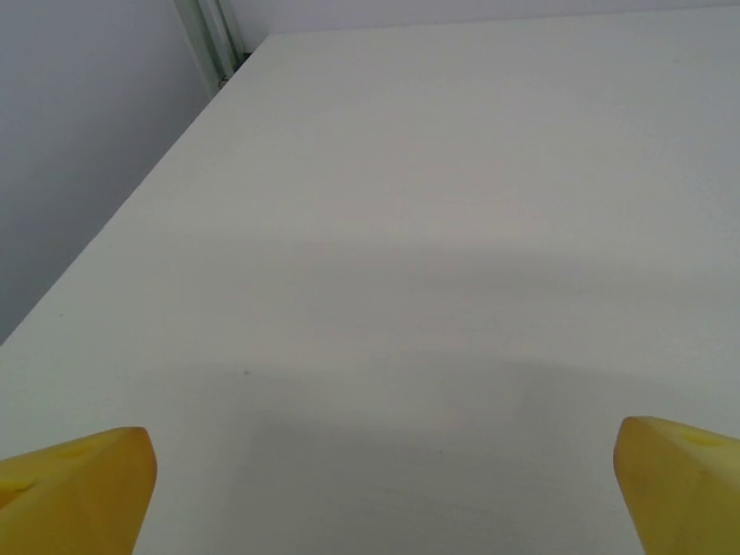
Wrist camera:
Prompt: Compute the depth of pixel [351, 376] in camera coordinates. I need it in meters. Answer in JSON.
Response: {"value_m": 0.21}

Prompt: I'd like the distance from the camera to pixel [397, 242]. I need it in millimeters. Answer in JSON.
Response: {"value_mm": 262}

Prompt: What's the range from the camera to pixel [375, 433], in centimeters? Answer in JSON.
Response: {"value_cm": 19}

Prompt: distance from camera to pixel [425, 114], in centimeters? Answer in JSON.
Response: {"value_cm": 35}

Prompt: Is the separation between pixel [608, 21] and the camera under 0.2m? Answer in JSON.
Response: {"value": false}

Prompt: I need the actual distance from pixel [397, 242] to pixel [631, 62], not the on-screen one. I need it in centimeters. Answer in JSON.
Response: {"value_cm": 26}

